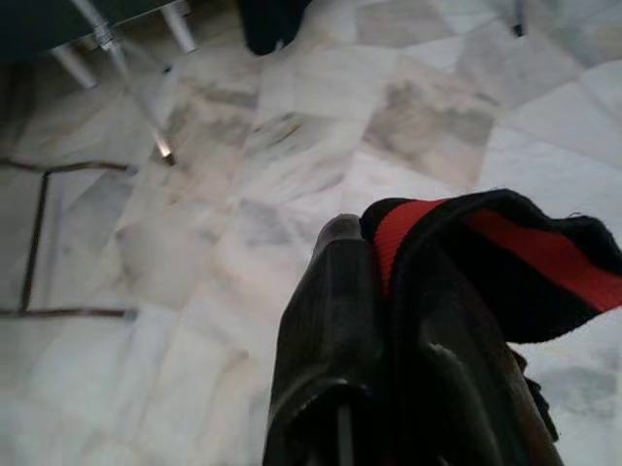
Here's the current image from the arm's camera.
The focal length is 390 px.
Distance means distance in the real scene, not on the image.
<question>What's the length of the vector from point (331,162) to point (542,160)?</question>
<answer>Just about 49.9 cm.</answer>
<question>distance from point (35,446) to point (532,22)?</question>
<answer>My estimate is 164.5 cm.</answer>
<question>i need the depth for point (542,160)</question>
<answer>Its depth is about 90.7 cm.</answer>
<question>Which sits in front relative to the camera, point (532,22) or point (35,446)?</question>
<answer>That would be point (35,446).</answer>
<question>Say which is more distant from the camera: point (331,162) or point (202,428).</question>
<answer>Point (331,162) is the farther one.</answer>
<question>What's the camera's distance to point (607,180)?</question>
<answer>Roughly 86.0 cm from the viewpoint.</answer>
